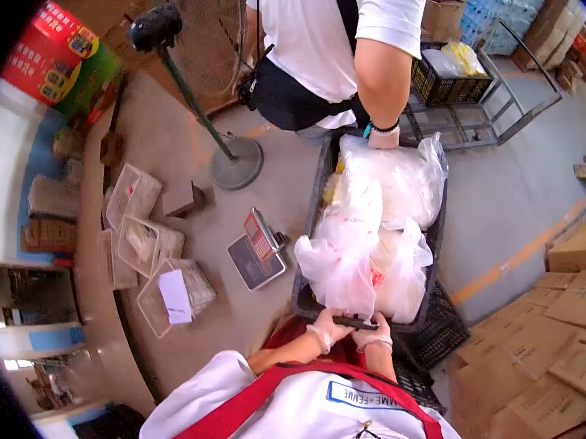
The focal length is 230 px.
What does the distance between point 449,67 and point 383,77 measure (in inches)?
45.08

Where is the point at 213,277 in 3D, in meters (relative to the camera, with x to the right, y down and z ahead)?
(-0.568, 0.406, 1.502)

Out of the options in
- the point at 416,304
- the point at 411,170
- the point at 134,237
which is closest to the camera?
the point at 416,304

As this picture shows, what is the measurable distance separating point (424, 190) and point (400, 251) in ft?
0.589

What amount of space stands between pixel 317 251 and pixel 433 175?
0.350 metres

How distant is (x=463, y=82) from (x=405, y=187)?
1.111 m

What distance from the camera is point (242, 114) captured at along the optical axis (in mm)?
1526

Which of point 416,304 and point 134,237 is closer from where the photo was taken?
point 416,304

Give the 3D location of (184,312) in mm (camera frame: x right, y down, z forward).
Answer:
(-679, 559, 1189)

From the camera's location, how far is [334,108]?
0.474 metres

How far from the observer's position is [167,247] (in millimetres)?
1453

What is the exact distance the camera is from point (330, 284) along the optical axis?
0.427m

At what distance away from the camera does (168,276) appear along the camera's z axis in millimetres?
1264

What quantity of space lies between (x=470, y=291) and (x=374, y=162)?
2051mm

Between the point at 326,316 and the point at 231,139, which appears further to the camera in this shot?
the point at 231,139

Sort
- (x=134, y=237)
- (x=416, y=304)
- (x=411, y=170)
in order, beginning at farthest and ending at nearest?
(x=134, y=237) > (x=411, y=170) > (x=416, y=304)

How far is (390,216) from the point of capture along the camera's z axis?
1.614 feet

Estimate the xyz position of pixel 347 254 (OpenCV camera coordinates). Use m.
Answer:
(0.096, 0.063, 0.390)

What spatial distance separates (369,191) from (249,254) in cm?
102.9

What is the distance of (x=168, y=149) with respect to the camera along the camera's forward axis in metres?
1.836

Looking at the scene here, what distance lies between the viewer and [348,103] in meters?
0.467

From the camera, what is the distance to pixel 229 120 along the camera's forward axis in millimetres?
1563

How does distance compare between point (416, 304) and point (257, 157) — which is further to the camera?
point (257, 157)
